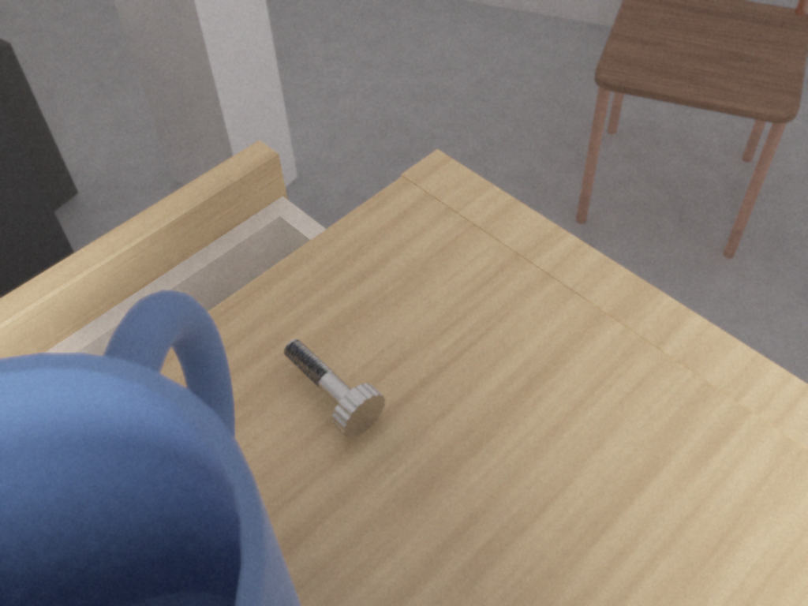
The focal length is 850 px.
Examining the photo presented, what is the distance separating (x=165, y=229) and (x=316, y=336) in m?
0.093

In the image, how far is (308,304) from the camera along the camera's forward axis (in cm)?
25.6

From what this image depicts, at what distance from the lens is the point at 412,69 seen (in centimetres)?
270.3

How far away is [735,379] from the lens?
0.766 ft

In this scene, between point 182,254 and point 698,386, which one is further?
point 182,254

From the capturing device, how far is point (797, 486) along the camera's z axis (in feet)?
0.700

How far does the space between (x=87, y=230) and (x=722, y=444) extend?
2.295 metres

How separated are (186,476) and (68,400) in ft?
0.081

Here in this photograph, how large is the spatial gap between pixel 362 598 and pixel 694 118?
8.323 feet

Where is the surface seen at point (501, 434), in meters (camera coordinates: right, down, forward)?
(0.026, 0.035, 0.226)

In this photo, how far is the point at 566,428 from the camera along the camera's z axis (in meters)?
0.226

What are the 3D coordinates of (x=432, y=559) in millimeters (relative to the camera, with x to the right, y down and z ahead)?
(7, 62, 205)

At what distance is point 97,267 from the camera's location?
29.6 cm

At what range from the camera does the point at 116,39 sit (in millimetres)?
2865

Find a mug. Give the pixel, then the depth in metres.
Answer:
[132, 474], 0.153 metres

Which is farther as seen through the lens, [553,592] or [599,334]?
[599,334]

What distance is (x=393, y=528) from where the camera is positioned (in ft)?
0.690

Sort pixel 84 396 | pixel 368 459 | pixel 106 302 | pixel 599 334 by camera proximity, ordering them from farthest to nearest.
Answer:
pixel 106 302, pixel 599 334, pixel 368 459, pixel 84 396
